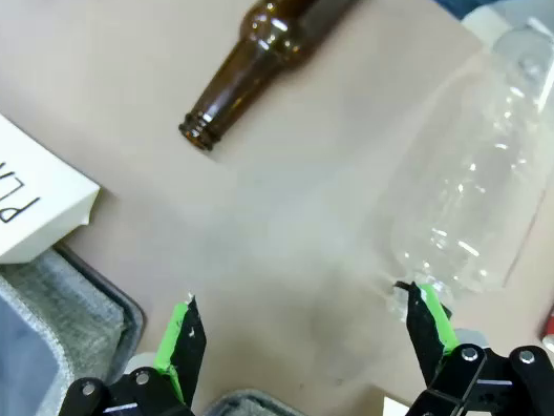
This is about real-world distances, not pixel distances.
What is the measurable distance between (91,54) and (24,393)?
0.860ft

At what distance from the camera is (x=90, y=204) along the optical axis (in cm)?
22.0

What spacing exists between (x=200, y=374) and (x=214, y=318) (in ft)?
0.13

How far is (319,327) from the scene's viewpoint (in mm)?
248

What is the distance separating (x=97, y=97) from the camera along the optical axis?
0.25m

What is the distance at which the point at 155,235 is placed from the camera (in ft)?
0.80

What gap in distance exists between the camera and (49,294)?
0.17 metres

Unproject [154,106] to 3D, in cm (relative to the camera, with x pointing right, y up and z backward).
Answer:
(-8.6, 7.1, -25.4)

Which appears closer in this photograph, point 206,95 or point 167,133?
point 206,95

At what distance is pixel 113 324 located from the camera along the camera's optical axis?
0.664 ft

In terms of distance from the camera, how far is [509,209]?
271 mm

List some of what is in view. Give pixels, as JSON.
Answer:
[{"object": "large clear bottle", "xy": [482, 173]}]

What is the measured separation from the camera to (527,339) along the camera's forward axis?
0.26 m

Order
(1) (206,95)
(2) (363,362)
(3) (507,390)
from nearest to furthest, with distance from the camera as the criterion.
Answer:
(3) (507,390), (1) (206,95), (2) (363,362)

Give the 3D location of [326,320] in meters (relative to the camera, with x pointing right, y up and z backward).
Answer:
(0.033, -0.076, -0.249)

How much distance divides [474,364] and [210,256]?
18.7 centimetres

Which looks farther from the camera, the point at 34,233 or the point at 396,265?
the point at 396,265

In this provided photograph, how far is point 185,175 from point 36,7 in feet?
0.70
